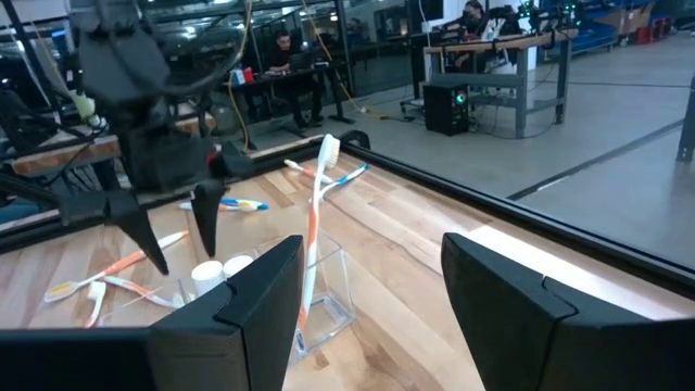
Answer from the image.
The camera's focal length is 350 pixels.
Depth of the surface at (492, 329) from the viewer?
Options: 3.2 inches | 5.5 inches | 1.9 inches
=> 3.2 inches
Could you estimate how far the surface at (149, 146) is from the camera?
Options: 3.7 inches | 8.4 inches | 12.7 inches | 5.6 inches
=> 12.7 inches
Depth to the surface at (118, 312), please.
Options: 15.4 inches | 32.9 inches
=> 15.4 inches
Tell me which of the surface at (371, 30) and the surface at (106, 203) sits nearer to the lens.
Options: the surface at (106, 203) | the surface at (371, 30)
=> the surface at (106, 203)
Is it the case that the surface at (289, 120) lies farther from the camera than the surface at (400, 273)?
Options: No | Yes
=> Yes
